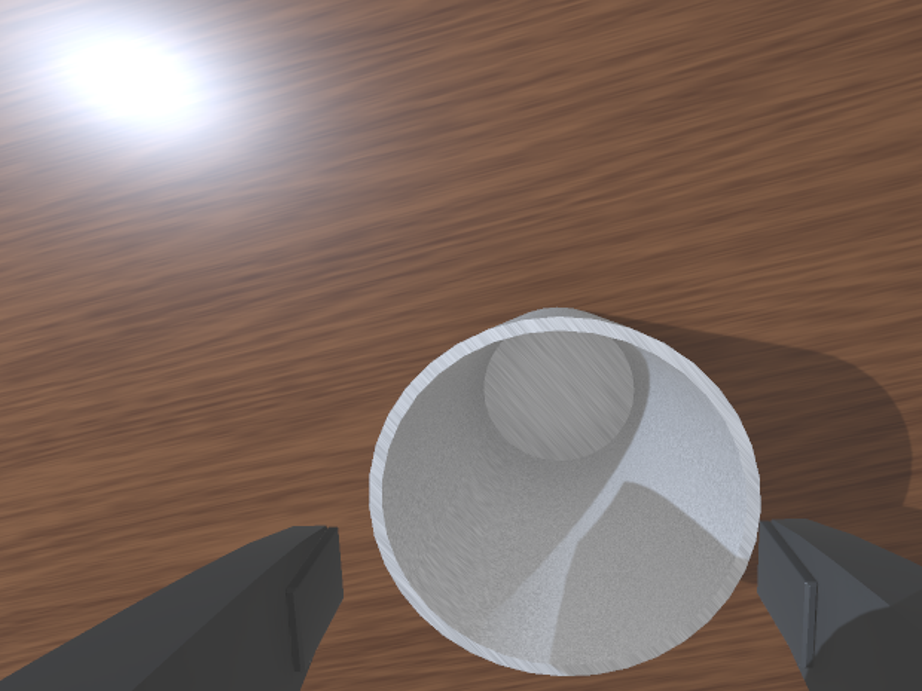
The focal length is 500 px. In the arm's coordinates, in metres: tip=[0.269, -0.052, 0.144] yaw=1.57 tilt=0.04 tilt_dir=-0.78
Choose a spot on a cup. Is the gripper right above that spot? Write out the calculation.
Cup: at (564, 495)
Going straight down, the gripper lands at: (550, 392)
Error right in the image ≈ 0.004 m
Error up in the image ≈ -0.030 m
Image right, in the arm's axes = (cos(yaw), sin(yaw)) = (cos(1.57), sin(1.57)) = (0.001, 1.000)
Image up, in the arm's axes = (-sin(yaw), cos(yaw)) = (-1.000, 0.001)
Move = error right · image right + error up · image up = 0.004 · (0.001, 1.000) + (-0.030) · (-1.000, 0.001) = (0.030, 0.004) m
New position = tip + move = (0.269, -0.052) + (0.030, 0.004) = (0.299, -0.048) m
Length of the move = √(0.030² + 0.004²) = 0.030 m
Lined up (within 0.02 m)? 0.030 ≥ 0.02, so no
